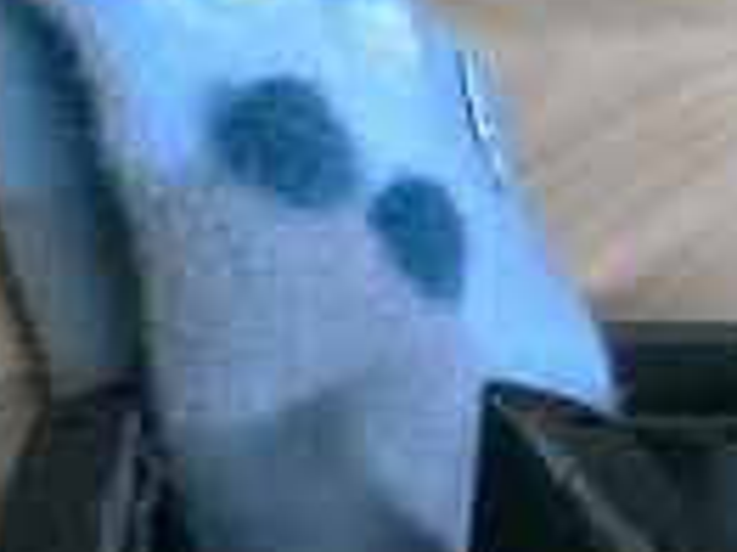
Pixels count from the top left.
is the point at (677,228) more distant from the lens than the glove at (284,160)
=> yes
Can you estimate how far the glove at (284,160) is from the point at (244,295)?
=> I'd say 1.1 cm.
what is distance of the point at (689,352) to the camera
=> The depth is 15.8 cm.
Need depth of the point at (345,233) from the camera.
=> Its depth is about 9.9 cm.
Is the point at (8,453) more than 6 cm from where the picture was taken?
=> yes
